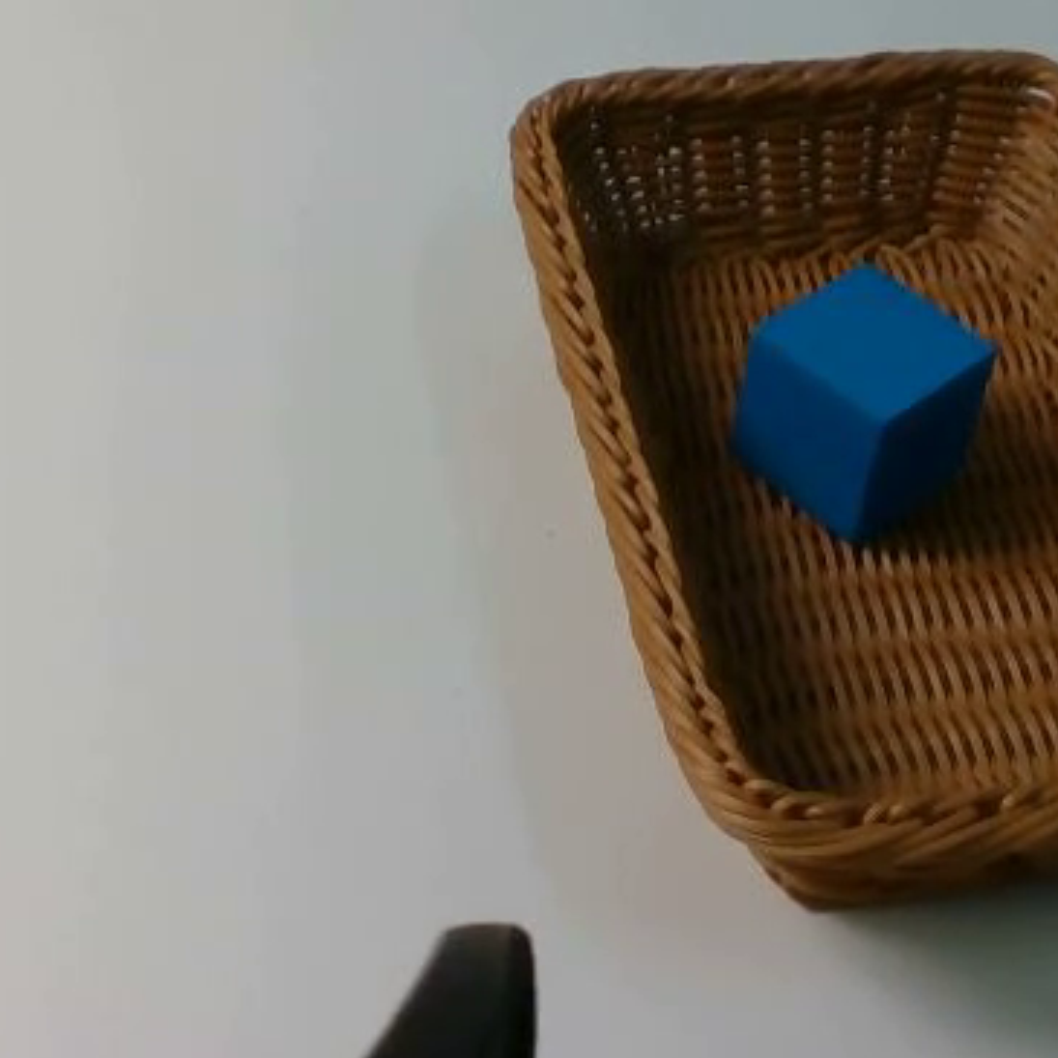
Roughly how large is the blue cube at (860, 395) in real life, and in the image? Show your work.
Real span ≈ 7.0 cm
Edges: (789, 497), (927, 300)
Apparent span = sqrt((927 - 789)^2 + (497 - 300)^2) = 241 px
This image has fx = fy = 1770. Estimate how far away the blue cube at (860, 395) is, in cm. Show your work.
Distance from the camera = focal length * real span / apparent span = 1770 * 7.0 / 241 = 51.4 cm
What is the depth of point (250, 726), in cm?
48.1
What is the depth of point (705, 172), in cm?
59.8
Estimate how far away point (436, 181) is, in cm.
64.7
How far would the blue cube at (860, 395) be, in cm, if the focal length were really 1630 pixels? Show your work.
Distance from the camera = focal length * real span / apparent span = 1630 * 7.0 / 241 = 47.3 cm
